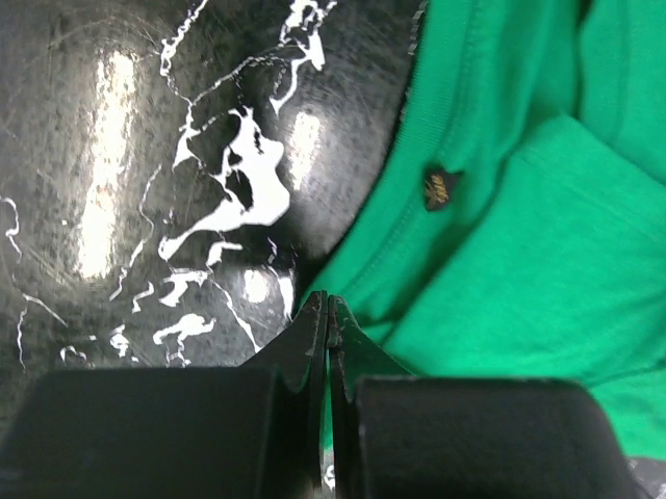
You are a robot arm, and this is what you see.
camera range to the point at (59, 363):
0.15 m
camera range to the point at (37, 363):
0.15 m
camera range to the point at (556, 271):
0.19 m
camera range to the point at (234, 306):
0.16 m
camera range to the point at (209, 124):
0.12 m
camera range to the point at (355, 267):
0.16 m
